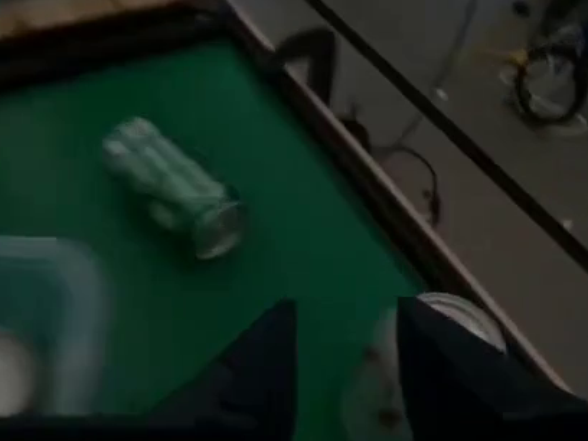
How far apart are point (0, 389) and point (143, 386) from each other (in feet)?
0.452

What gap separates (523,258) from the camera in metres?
1.455

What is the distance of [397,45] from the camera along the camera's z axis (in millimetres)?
2158

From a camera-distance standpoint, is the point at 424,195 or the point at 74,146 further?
the point at 424,195

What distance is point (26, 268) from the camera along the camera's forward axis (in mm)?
208

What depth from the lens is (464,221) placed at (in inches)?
60.22

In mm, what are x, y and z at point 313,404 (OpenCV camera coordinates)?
(13, 125, 318)

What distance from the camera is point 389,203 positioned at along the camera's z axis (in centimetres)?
42.2

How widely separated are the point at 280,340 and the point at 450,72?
218.8cm

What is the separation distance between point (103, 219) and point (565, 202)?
1.637 metres

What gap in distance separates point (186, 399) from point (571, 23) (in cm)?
283.2

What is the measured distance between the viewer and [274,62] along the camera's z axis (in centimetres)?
51.1

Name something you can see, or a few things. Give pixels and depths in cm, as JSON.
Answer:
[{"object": "silver-white can", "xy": [371, 405], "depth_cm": 24.7}]

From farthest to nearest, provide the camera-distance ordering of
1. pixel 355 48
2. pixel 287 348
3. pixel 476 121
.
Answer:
pixel 355 48 > pixel 476 121 > pixel 287 348

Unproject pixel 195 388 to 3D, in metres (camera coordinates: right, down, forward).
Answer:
(-0.014, 0.023, 0.064)

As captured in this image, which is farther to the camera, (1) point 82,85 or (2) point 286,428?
(1) point 82,85

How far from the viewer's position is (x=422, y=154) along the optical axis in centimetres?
171.0

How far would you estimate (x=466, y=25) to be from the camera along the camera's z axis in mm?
2311
